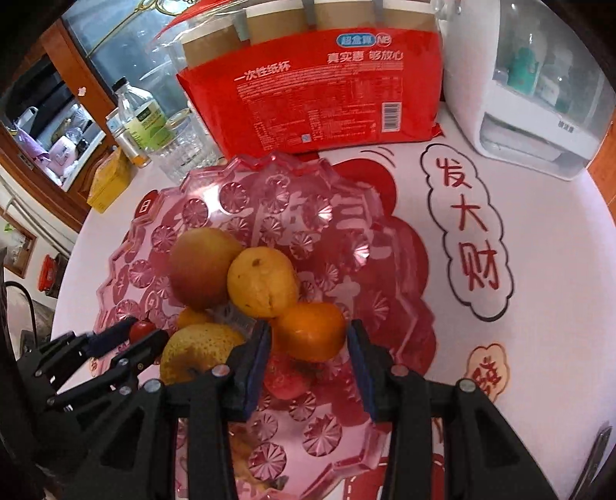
Query: Can you tell how much farther the camera is from point (196,121) than from the green-yellow pear near (196,349)? A rough figure will do.
Result: 5 inches.
Query: Answer this for the image: point (464,194) closer to the camera than the orange mandarin near (309,330)? True or false?
Result: False.
Query: Distance between the small red tomato near (141,330) and the orange mandarin near (309,330) please
A rough figure will do.
Result: 5 inches.
